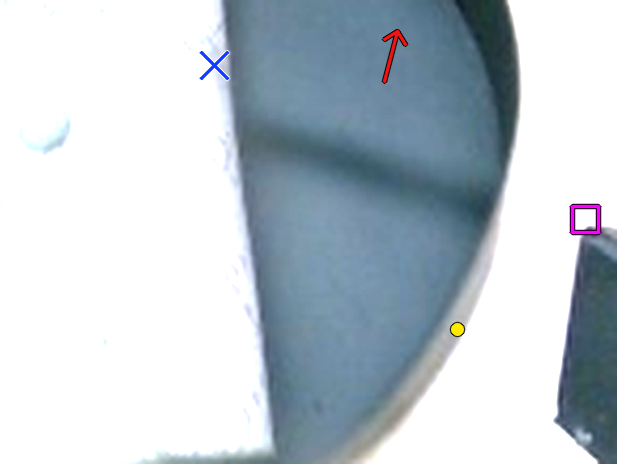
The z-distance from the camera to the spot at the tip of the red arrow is 19 cm.
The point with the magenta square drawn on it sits 18 cm from the camera.
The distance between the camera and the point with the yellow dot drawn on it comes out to 17 cm.
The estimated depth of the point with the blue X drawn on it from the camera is 18 cm.
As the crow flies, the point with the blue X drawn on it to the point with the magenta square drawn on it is 7 cm.
